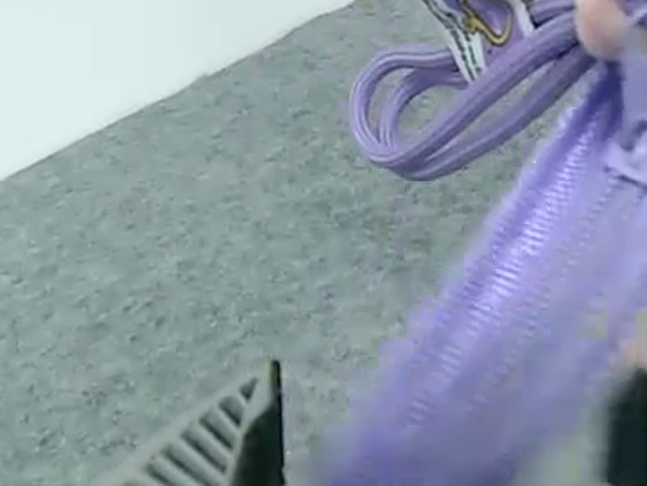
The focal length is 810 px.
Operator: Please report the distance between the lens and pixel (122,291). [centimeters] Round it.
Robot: 44 centimeters
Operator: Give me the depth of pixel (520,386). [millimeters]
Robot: 126 millimeters
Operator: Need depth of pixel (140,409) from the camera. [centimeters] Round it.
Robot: 38 centimeters
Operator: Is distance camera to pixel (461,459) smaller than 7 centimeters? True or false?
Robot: false
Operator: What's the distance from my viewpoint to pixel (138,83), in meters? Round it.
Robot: 0.58 meters
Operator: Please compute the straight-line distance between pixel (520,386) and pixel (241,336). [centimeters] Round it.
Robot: 29 centimeters
